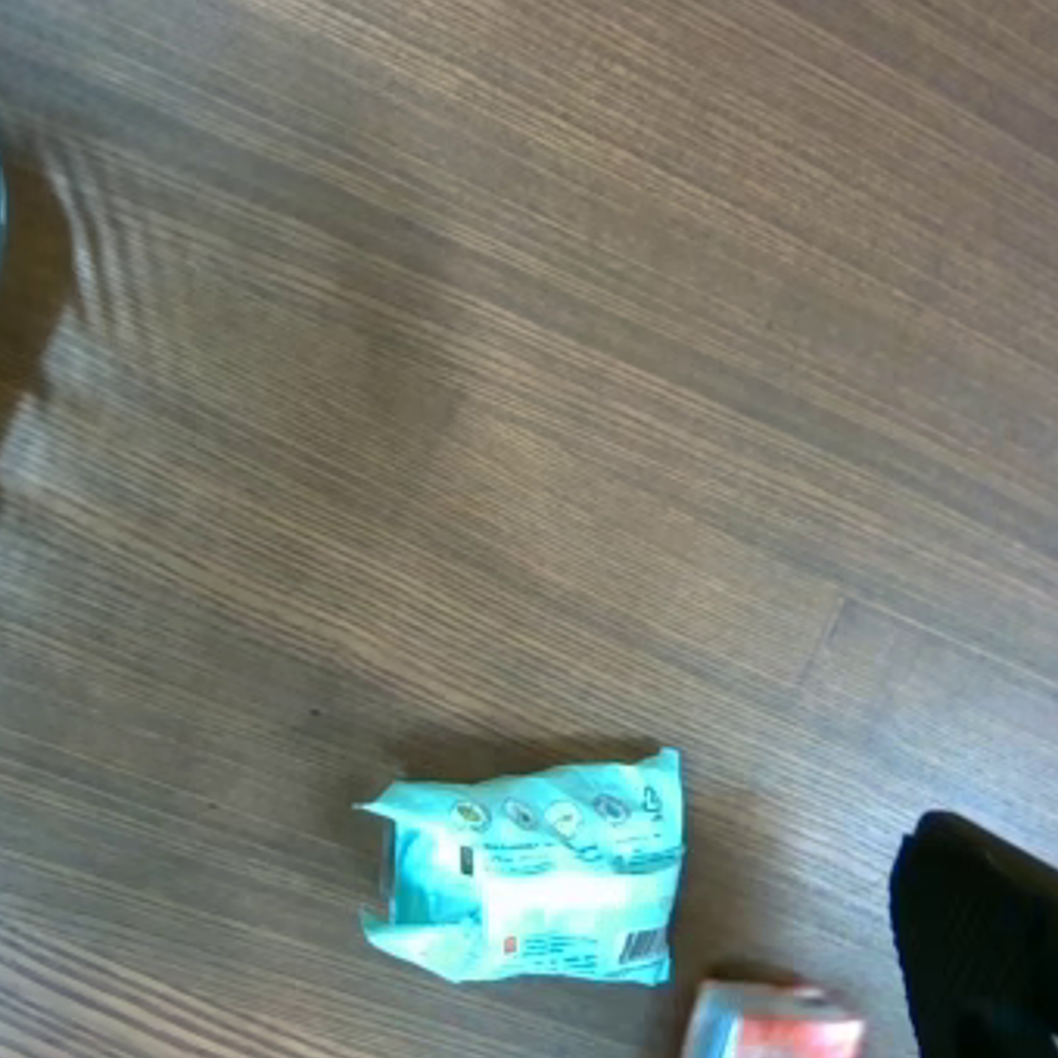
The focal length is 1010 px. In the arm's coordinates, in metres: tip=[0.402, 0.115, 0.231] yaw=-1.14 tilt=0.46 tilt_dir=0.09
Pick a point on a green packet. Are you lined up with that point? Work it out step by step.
Green packet: at (530, 872)
Going straight down, the gripper lands at: (276, 596)
Gap right in the image ≈ 0.077 m
Gap up in the image ≈ -0.083 m
Image right, in the arm's axes = (cos(yaw), sin(yaw)) = (cos(-1.14), sin(-1.14)) = (0.418, -0.909)
Image up, in the arm's axes = (-sin(yaw), cos(yaw)) = (0.909, 0.418)
Move = gap right * image right + gap up * image up = 0.077 * (0.418, -0.909) + (-0.083) * (0.909, 0.418) = (-0.043, -0.105) m
Goal = tip + move = (0.402, 0.115) + (-0.043, -0.105) = (0.359, 0.010) m
Distance to move = sqrt((-0.043)^2 + (-0.105)^2) = 0.113 m
Lined up (within 0.02 m)? 0.113 >= 0.02, so no
